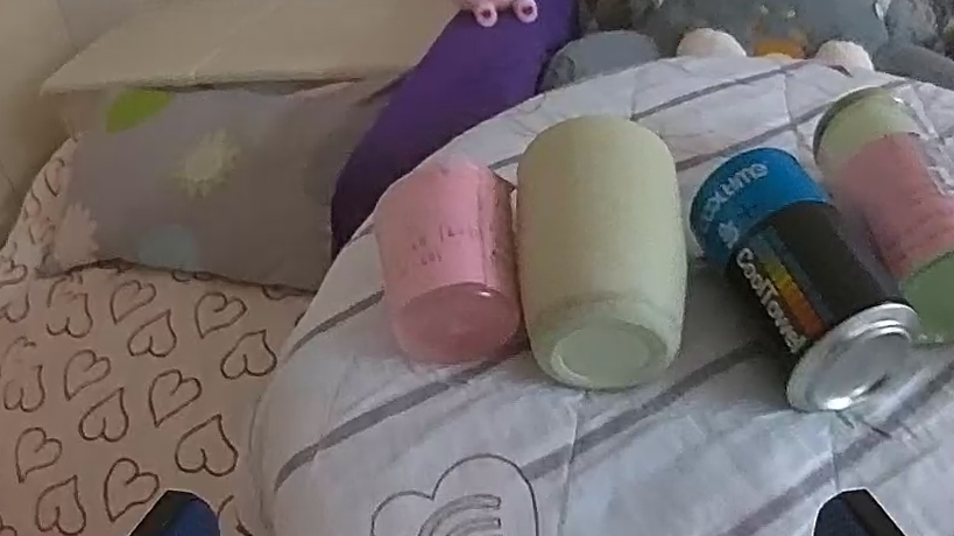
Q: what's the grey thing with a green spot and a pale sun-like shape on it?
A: a pillow
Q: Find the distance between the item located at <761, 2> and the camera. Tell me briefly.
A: 86.6cm.
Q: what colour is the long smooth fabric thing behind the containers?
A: It's purple.
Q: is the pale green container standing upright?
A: No, it's lying on its side.
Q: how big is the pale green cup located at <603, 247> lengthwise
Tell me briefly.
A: It measures roughly 12.3cm.
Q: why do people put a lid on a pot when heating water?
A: It keeps the heat in so the water boils faster.
